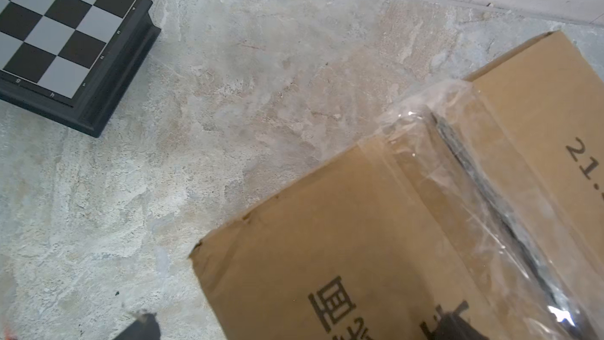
Relative move from jaws to the chessboard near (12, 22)?
Answer: 23.2 cm to the left, then 8.0 cm up, then 20.3 cm forward.
